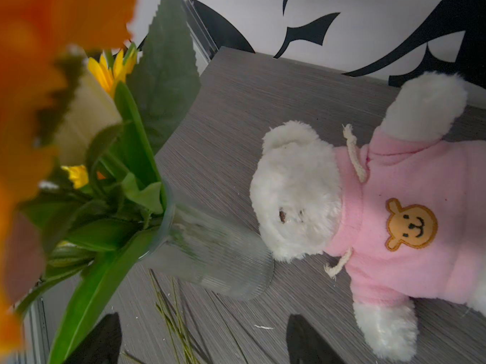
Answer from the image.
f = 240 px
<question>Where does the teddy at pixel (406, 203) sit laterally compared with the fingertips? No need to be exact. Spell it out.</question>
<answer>fifteen centimetres to the right</answer>
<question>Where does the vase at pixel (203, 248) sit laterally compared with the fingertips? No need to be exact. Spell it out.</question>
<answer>one centimetre to the left</answer>
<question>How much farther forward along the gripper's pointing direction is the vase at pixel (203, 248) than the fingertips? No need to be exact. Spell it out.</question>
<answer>ten centimetres</answer>
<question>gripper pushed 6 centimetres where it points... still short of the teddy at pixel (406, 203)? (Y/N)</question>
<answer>Y</answer>
